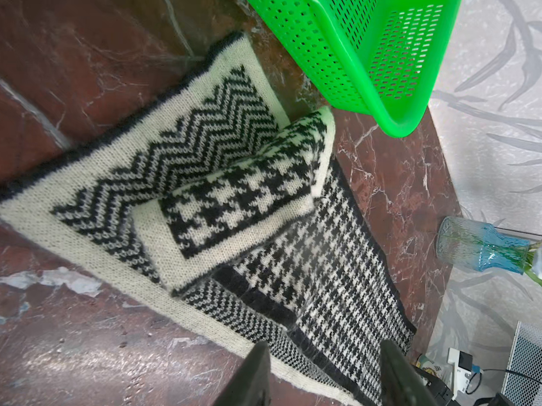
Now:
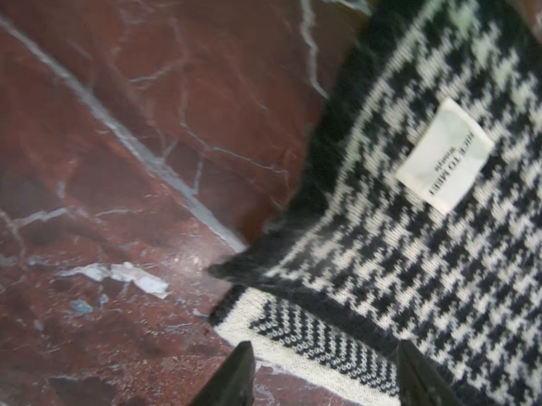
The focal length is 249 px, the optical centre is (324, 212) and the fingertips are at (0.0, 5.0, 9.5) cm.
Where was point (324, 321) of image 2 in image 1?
[221, 285]
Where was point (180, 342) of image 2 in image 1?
[103, 336]
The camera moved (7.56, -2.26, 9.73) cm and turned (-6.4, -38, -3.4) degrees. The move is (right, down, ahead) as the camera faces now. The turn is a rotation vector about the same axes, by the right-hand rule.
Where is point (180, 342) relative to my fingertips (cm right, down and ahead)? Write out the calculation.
Match in image 1: (103, 336)
Lens distortion: small
Without the rotation = (103, 336) rotated by (6.4, 38, 3.4) degrees = (308, 271)
Shift in x = 308 - 180 = 128 px
Pixels from centre = 308 - 324 = -16 px
Depth = (focal length * move right - pixels from centre * move ahead) / shift = (249 * 7.56 - (-16) * 9.73) / 128 = (1882.44 - (-155.68)) / 128 = 2038.12 / 128 = 15.9 cm
Right of the camera ~ -9.2 cm
Down from the camera ~ 7.8 cm
Offset = (right, down, depth) - fingertips = (-9.2, 7.8, 15.9) - (0.0, 5.0, 9.5) = (-9.2, 2.8, 6.4) cm
If I closed now, would that point be between the fingertips? no
